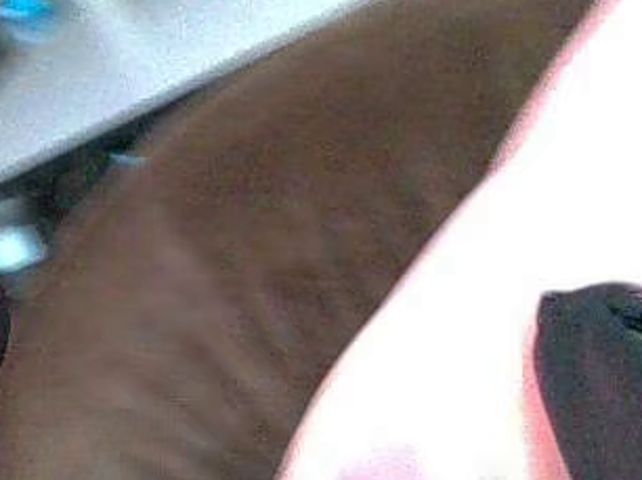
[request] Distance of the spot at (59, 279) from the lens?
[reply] 0.695 metres.
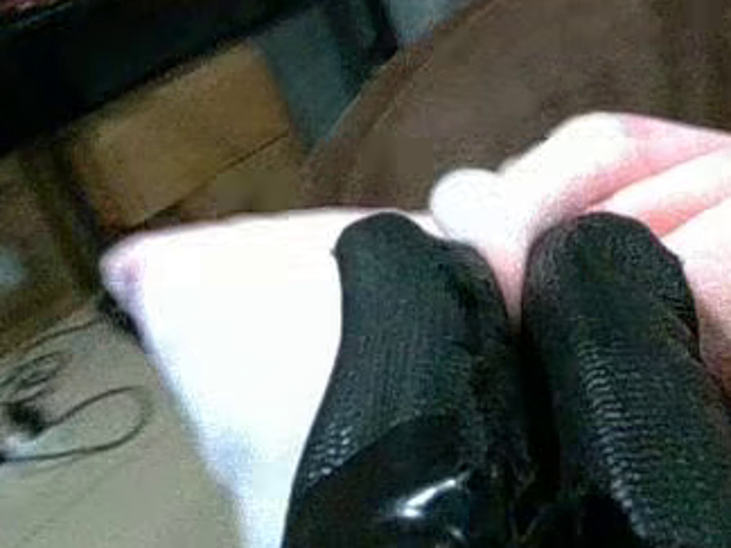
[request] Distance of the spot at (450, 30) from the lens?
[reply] 0.724 metres.
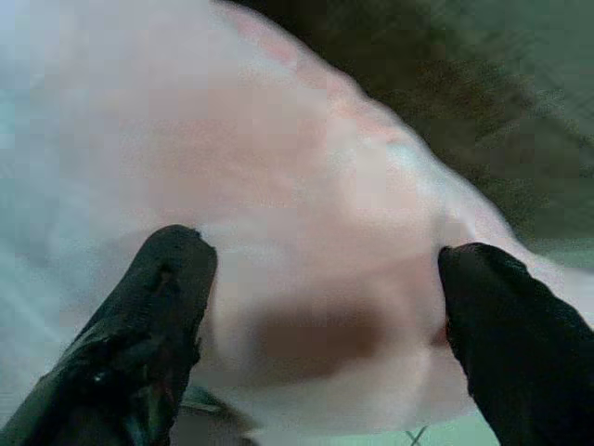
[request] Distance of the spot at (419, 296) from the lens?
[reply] 0.101 metres.
